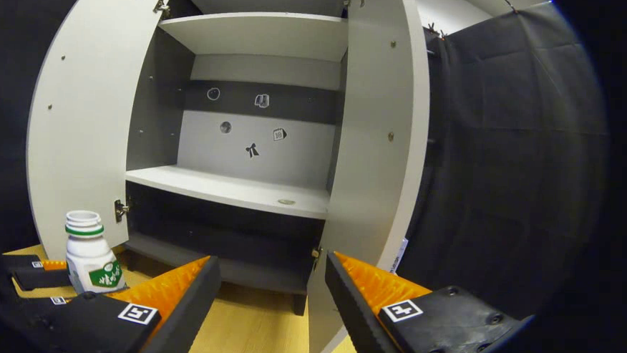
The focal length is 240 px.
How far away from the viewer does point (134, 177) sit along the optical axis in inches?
15.14

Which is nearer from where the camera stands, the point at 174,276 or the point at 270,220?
the point at 174,276

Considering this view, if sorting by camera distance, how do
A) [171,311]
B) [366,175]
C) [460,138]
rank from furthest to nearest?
[460,138]
[366,175]
[171,311]

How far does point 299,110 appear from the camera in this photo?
61.7 cm

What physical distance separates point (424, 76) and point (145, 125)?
0.575 meters

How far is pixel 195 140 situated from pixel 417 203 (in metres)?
0.994

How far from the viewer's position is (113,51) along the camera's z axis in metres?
0.245

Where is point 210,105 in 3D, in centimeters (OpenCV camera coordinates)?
(-30.4, -23.9, 60.0)

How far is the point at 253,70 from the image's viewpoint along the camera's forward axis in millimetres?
588

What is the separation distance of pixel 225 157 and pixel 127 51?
0.432 meters

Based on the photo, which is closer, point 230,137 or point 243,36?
point 243,36

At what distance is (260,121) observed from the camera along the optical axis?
0.617 m

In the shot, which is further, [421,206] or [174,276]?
[421,206]

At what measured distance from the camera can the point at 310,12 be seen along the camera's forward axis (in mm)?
528

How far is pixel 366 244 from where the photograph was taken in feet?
0.684

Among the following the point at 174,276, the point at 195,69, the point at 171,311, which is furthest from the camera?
the point at 195,69

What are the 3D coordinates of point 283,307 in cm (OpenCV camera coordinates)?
(-5.8, 40.3, 52.2)

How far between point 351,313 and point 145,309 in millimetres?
95

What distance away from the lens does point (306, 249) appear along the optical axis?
0.642 meters

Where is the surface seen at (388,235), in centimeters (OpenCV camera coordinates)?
(6.0, 5.3, 16.9)

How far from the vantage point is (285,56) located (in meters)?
0.587

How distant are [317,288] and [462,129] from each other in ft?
3.173

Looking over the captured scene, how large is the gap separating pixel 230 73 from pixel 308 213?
0.511m
